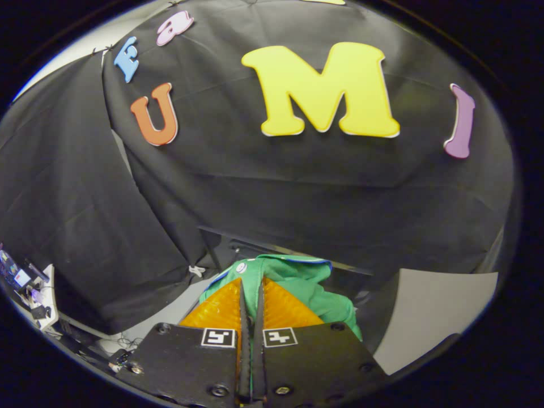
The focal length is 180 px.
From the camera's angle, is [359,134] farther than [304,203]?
No

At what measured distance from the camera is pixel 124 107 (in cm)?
53.5

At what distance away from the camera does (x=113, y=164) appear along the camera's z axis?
0.634 m

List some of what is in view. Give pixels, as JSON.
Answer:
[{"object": "dark ledge", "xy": [277, 246]}, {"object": "green garment", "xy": [308, 283]}]

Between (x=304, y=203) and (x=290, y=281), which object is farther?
(x=304, y=203)

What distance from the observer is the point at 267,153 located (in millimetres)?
544

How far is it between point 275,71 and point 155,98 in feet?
1.640

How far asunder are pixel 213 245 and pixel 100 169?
0.783m

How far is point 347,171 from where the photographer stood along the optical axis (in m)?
0.496

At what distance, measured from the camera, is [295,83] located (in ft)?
1.179

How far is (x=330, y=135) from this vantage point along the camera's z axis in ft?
1.447

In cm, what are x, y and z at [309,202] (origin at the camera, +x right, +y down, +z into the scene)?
(12.8, -0.8, 61.1)

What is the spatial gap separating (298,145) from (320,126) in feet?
0.309

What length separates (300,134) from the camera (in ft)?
1.534

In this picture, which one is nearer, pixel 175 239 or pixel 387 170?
pixel 387 170

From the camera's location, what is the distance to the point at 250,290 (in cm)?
11.5

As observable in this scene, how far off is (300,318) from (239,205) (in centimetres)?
68.2

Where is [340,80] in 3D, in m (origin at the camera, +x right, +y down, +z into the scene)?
(0.178, -0.344, 0.318)
